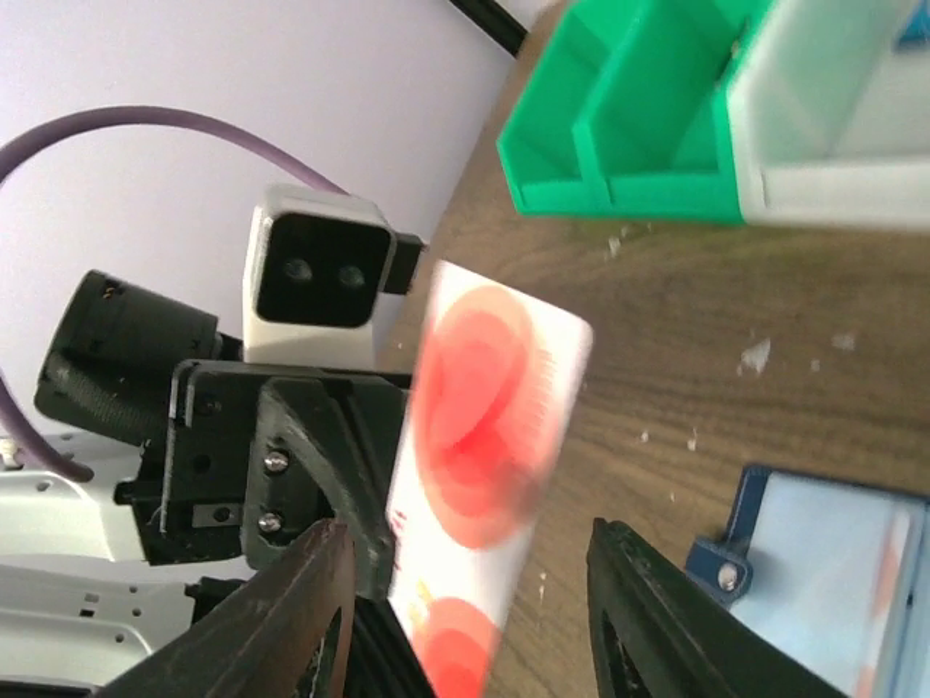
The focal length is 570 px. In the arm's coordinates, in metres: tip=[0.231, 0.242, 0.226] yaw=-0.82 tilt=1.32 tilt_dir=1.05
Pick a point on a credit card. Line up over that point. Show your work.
Credit card: at (502, 362)
Going straight down, the gripper lands at: (526, 573)
Error right in the image: about 0.009 m, ignoring height (the point only appears left of the landing spot because of the viewpoint)
Error up in the image: about 0.038 m
Image right, in the arm's axes = (cos(yaw), sin(yaw)) = (cos(-0.82), sin(-0.82)) = (0.682, -0.731)
Image up, in the arm's axes = (-sin(yaw), cos(yaw)) = (0.731, 0.682)
Move = error right * image right + error up * image up = 0.009 * (0.682, -0.731) + 0.038 * (0.731, 0.682) = (0.034, 0.019) m
New position = tip + move = (0.231, 0.242) + (0.034, 0.019) = (0.265, 0.261) m
Distance to move = sqrt(0.034^2 + 0.019^2) = 0.039 m
Lined up already (within 0.02 m)? 0.039 >= 0.02, so no
